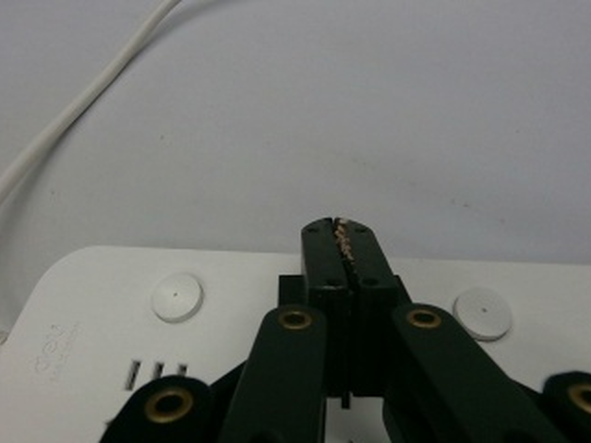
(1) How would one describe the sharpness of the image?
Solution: Somewhat soft and grainy.
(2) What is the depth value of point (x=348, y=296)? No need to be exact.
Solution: 3 in
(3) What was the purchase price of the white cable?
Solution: The price of the cable cannot be determined from the photo.
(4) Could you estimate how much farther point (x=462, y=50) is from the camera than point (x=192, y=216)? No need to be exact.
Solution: 2 in
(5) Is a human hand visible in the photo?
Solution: No, none is visible.
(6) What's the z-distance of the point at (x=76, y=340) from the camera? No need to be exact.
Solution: 4 in
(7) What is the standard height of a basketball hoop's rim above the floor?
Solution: Ten feet, or about 3.05 metres.
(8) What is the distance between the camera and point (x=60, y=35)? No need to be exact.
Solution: 10 in
